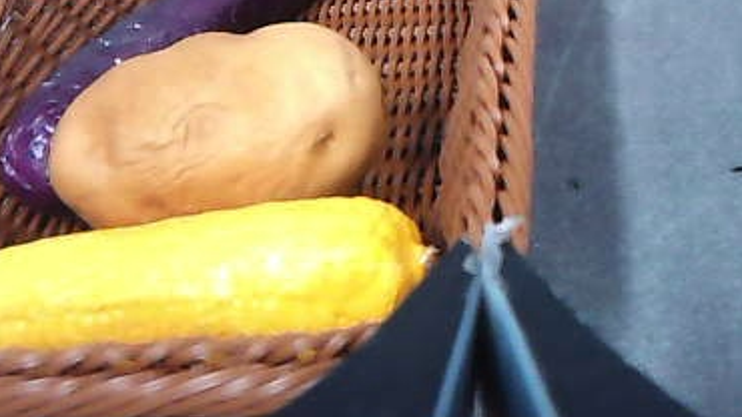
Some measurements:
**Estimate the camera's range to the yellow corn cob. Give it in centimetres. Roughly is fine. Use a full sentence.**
The range from the camera to the yellow corn cob is 22 centimetres.

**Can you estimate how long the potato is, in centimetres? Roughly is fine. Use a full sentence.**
The object referred to as the potato is roughly 9 centimetres long.

